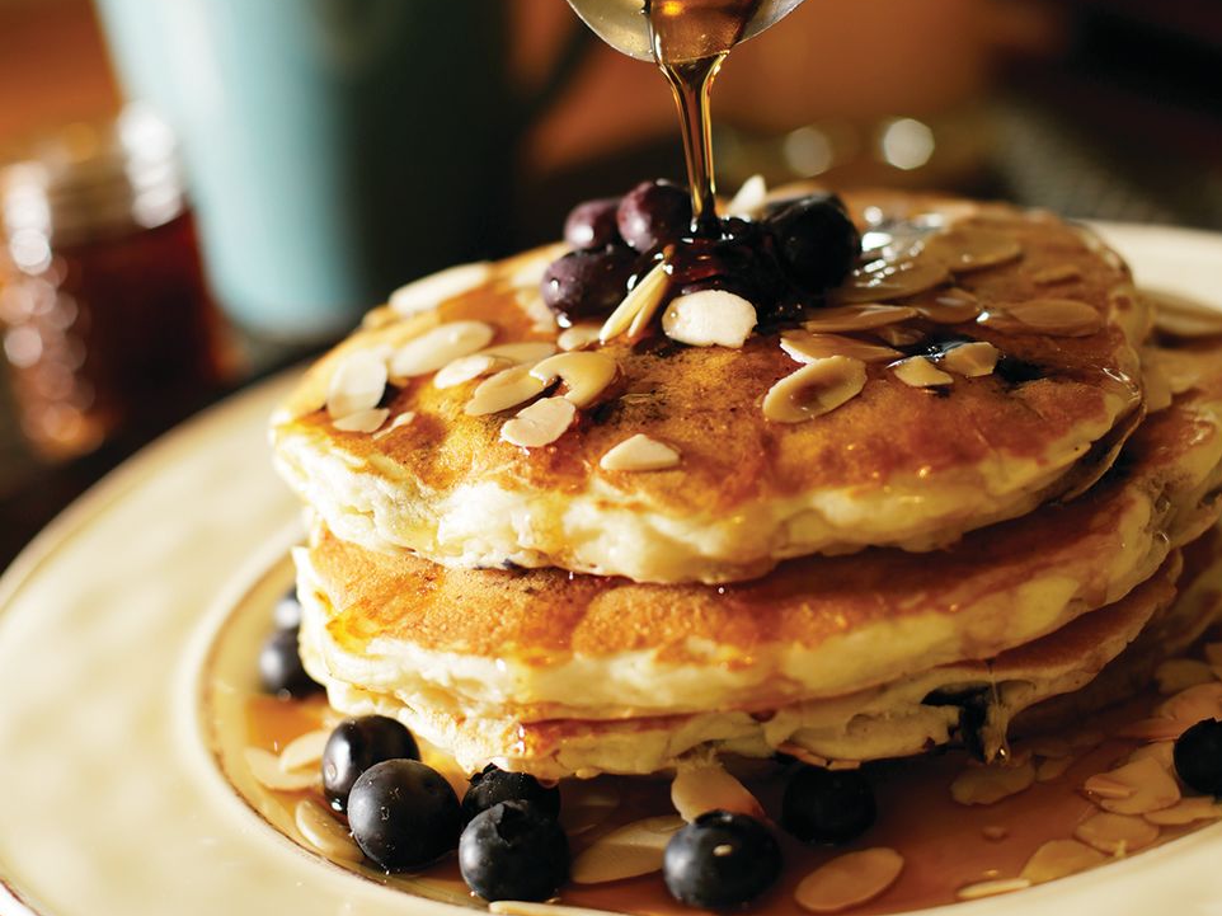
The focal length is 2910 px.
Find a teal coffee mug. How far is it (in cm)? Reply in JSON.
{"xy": [322, 37], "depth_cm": 56.2}
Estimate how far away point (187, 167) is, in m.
0.59
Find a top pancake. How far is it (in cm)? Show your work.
Position in the image: (731, 430)
Opposite edges: (299, 492), (1138, 356)
Apparent span = √((1138 − 299)² + (492 − 356)²) = 850 px
Physical span ≈ 11.3 cm
Depth = focal length × physical span ÷ apparent span = 2910 × 11.3 ÷ 850 = 38.7 cm
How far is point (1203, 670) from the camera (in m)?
0.40
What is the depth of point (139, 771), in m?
0.40
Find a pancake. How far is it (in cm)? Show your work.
Position in the image: (778, 611)
Opposite edges: (334, 677), (1215, 505)
Apparent span = √((1215 − 334)² + (677 − 505)²) = 898 px
Physical span ≈ 11.6 cm
Depth = focal length × physical span ÷ apparent span = 2910 × 11.6 ÷ 898 = 37.6 cm
